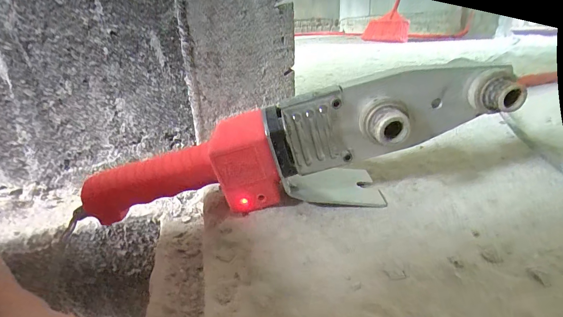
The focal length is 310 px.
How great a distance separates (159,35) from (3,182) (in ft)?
0.912

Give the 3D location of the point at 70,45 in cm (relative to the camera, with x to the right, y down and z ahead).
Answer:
(-24.5, -13.1, 36.1)

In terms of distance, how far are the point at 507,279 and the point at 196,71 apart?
0.966 ft

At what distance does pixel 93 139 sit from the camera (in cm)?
40.4

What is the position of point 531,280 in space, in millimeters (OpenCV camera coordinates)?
(142, 69, 176)

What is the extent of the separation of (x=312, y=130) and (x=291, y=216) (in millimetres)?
68

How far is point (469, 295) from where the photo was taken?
16.6cm

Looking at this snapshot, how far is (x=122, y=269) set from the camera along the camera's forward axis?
38.1 centimetres

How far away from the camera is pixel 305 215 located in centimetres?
24.0

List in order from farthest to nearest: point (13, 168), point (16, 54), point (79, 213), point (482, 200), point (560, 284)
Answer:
point (13, 168) → point (16, 54) → point (79, 213) → point (482, 200) → point (560, 284)

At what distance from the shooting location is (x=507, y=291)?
16.8 cm

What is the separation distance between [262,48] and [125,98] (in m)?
0.196

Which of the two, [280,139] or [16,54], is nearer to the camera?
[280,139]

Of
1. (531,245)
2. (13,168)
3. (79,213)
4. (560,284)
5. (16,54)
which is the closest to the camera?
(560,284)

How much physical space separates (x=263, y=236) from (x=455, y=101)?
0.567 ft

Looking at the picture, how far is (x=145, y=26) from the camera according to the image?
0.370m

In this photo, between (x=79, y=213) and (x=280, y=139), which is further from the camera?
(x=79, y=213)

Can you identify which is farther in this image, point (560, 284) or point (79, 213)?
point (79, 213)

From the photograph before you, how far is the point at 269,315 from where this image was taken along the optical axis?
16.4 cm

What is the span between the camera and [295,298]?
16.8cm

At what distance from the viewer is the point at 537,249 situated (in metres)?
0.196

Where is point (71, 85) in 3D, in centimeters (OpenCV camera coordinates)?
(-25.3, -8.9, 37.5)

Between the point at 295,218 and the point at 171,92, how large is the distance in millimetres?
261
